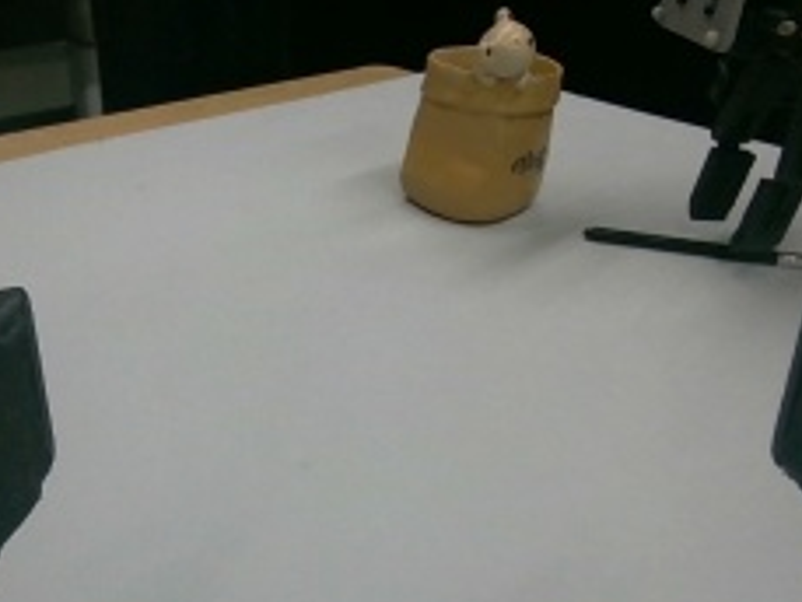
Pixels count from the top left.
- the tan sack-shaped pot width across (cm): 7.4
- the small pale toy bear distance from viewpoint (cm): 36.2
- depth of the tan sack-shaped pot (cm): 39.0
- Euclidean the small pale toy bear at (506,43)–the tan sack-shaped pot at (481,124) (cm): 4.2
